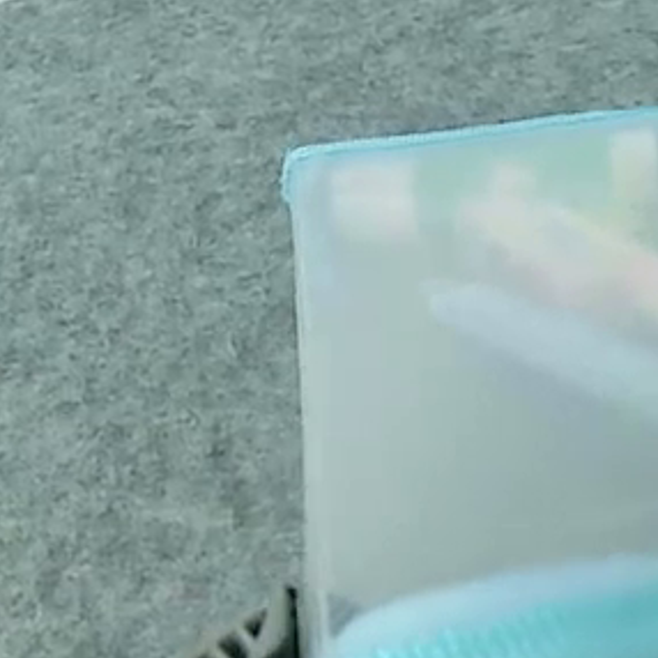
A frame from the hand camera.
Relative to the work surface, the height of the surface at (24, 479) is 0 mm.
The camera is 197 mm above the work surface.
